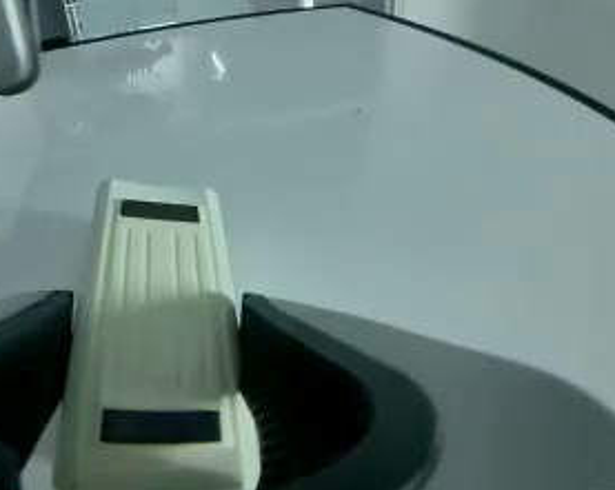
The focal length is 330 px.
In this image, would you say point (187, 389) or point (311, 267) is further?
point (311, 267)

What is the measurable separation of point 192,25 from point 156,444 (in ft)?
2.016

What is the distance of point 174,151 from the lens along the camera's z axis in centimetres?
21.9

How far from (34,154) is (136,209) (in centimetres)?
19.5

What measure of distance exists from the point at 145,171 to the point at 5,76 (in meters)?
0.133

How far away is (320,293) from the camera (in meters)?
0.158

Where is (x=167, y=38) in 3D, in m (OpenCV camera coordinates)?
(-0.201, -0.321, 0.426)

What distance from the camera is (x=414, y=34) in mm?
458

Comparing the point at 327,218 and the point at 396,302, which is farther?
the point at 327,218

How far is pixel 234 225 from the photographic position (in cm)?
17.9

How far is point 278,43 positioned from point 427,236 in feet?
1.172

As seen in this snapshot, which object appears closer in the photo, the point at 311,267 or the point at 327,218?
the point at 311,267

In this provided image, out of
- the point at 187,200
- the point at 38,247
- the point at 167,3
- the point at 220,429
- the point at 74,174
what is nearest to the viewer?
the point at 220,429

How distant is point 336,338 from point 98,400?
6.0 cm

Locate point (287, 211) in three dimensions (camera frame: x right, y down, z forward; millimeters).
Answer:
(-10, -18, 190)

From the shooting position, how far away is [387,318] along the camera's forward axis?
0.504 feet

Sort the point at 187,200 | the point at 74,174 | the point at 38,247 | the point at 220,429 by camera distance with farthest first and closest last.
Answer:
1. the point at 74,174
2. the point at 38,247
3. the point at 187,200
4. the point at 220,429

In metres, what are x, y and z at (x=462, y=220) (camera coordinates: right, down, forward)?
(0.086, -0.010, 0.197)

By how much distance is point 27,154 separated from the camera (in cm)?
20.1

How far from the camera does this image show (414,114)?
27.7cm

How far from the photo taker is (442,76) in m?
0.341

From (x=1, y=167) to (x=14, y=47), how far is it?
7.48 inches

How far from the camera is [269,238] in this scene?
0.176m
